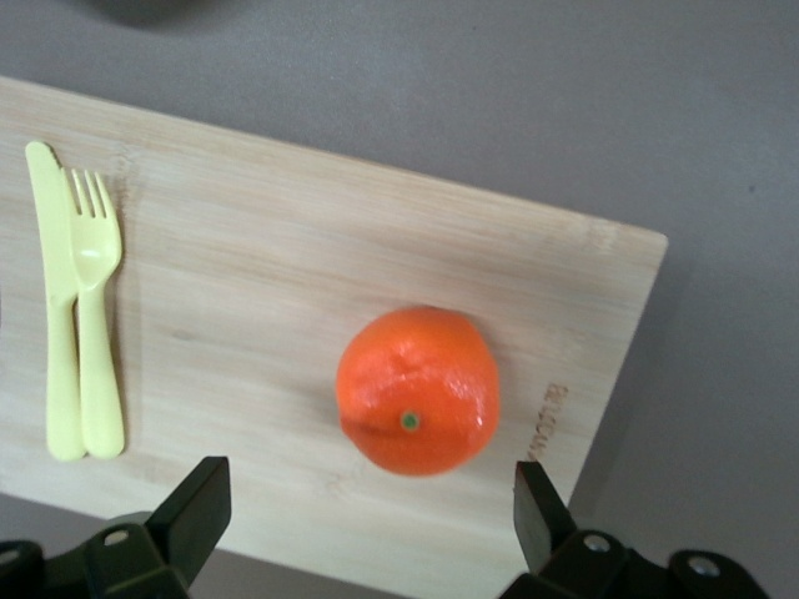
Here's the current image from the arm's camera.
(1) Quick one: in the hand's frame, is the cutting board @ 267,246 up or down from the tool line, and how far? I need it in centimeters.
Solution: up: 8.4 cm
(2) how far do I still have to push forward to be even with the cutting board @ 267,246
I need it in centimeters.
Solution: approx. 8.2 cm
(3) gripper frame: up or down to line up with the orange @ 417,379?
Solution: up
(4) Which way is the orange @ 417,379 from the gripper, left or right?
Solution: right
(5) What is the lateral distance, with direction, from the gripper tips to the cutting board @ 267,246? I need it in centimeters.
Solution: left: 5.7 cm
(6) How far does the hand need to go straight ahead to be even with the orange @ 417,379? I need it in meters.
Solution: approx. 0.034 m
